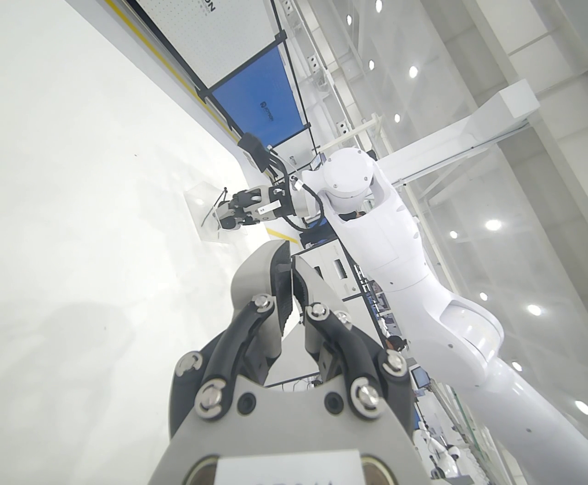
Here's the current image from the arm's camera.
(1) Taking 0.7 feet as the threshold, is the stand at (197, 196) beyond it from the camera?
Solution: Yep.
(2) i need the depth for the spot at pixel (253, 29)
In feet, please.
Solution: It's about 5.3 feet away.
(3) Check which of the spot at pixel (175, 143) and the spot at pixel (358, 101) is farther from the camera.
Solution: The spot at pixel (358, 101) sits farther back.
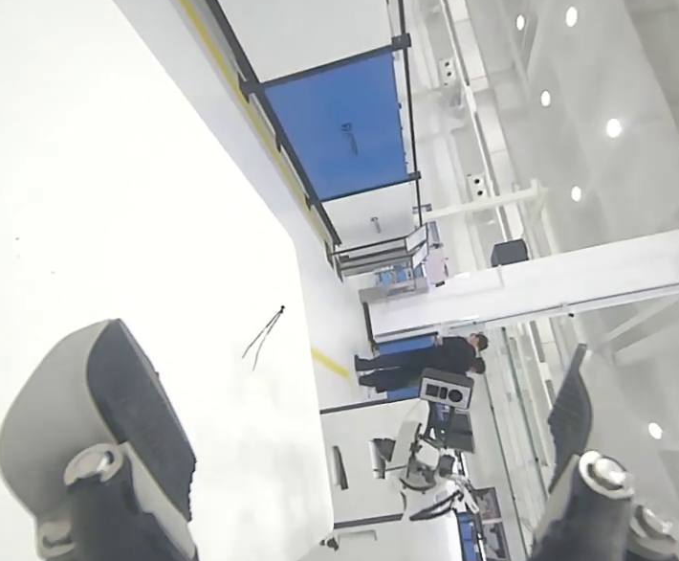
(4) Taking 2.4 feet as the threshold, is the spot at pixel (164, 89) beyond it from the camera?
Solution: Nope.
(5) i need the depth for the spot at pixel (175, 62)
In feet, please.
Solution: It's about 5.7 feet away.
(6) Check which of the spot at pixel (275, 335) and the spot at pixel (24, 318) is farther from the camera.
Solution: The spot at pixel (275, 335) sits farther back.
